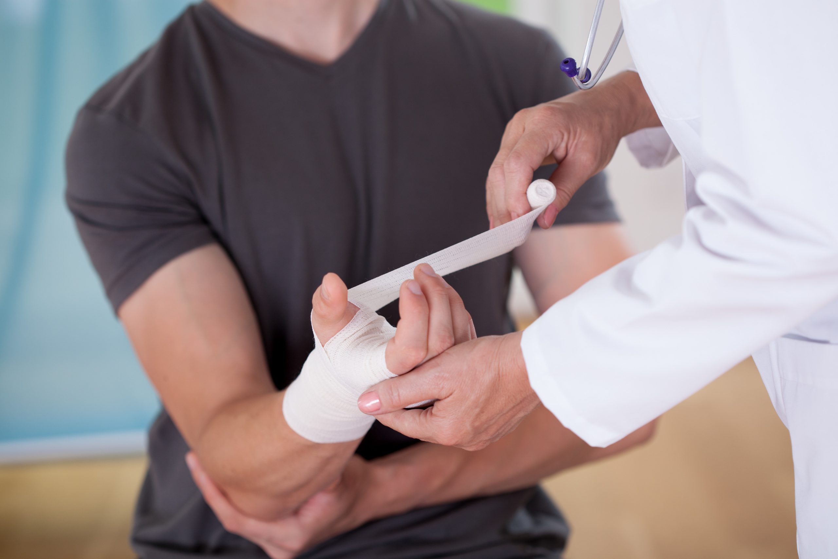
depth from camera for the lab coat cuff near column 558, row 396
A) 1.010 m B) 1.610 m
A)
